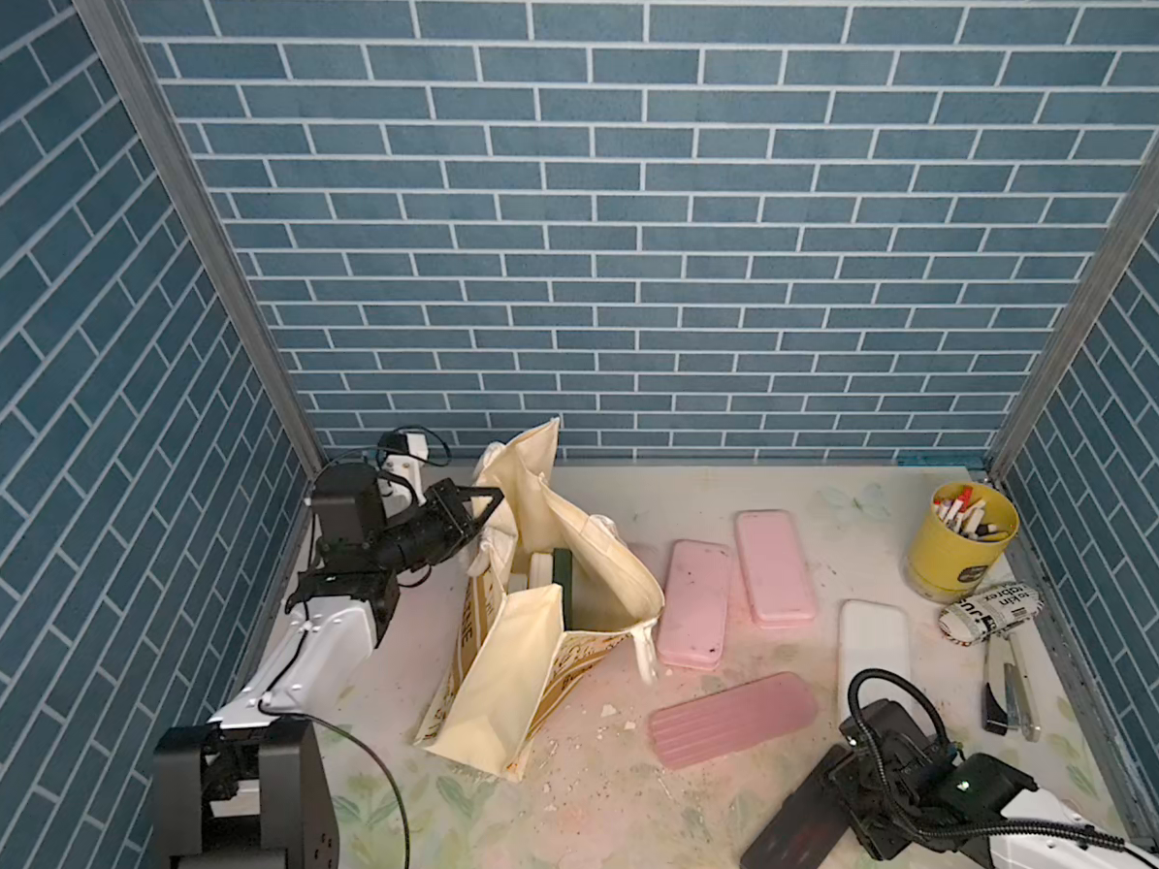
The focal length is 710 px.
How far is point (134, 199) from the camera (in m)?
0.82
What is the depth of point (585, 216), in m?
0.93
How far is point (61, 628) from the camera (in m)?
0.70
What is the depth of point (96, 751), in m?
0.75
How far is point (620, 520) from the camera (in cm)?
116.7
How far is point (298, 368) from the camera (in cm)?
112.0
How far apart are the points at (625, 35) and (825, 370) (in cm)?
55.1
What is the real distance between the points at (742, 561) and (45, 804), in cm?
86.3
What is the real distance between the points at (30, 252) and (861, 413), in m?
1.09
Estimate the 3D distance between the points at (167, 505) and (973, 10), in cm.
107.0
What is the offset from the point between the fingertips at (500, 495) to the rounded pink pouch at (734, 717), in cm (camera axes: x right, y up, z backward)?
29.2, -29.1, -10.1
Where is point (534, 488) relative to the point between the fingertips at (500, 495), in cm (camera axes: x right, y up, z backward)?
4.2, 0.8, 1.0
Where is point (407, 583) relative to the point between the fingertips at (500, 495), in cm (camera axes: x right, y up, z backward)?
-8.5, -9.8, 8.1
